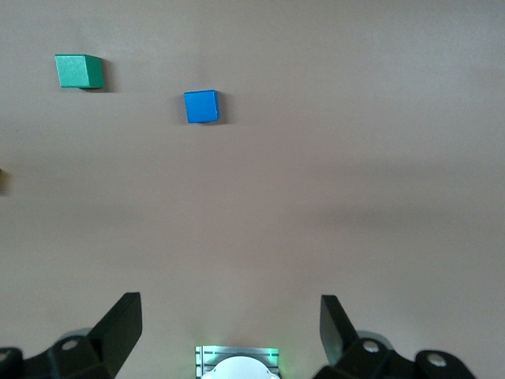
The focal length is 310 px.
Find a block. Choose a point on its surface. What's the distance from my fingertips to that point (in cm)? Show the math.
Where the fingertips would meet: pixel (234, 302), depth ≈ 16.4 cm
Block: pixel (80, 70), depth ≈ 48.0 cm
Forward = object depth - fingertip depth = 48.0 - 16.4 = 31.6 cm
Right of the fingertips ≈ -26.6 cm
Down from the fingertips ≈ -25.0 cm
Straight-line distance = √(forward² + right² + down²) = √(31.6² + (-26.6)² + (-25.0)²) = 48.3 cm
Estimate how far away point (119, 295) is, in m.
0.666
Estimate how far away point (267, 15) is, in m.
0.502
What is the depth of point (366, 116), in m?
0.549
